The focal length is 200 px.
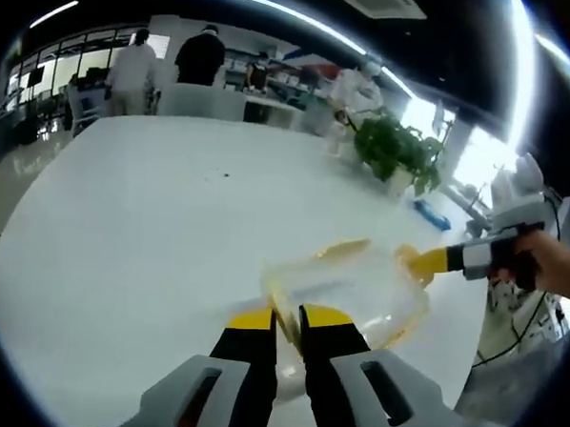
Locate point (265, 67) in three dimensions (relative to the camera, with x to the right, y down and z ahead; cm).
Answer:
(-37.1, -272.8, 303.6)

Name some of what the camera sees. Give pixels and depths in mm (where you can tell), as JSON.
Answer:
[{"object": "white table", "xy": [138, 221], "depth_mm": 231}, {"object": "yellow latch", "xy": [283, 314]}, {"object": "clear container", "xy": [349, 288]}]

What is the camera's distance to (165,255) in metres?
0.208

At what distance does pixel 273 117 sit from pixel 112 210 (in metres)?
3.315

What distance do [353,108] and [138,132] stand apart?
4.478ft

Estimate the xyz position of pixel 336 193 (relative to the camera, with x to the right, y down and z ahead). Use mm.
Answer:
(134, -51, 510)

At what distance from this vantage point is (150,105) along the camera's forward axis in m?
2.666

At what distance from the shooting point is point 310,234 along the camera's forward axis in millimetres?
330

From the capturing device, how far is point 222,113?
0.865 metres

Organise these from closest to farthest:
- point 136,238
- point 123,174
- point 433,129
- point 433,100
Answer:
1. point 136,238
2. point 123,174
3. point 433,129
4. point 433,100

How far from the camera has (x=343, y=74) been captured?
125.1 centimetres

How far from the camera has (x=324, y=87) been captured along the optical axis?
4137 millimetres

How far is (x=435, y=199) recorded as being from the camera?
0.968 meters

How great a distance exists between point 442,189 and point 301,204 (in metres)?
4.220

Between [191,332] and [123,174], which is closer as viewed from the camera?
[191,332]

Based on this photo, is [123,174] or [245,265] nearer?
[245,265]

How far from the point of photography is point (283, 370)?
146 millimetres

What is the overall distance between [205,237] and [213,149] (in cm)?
35.0
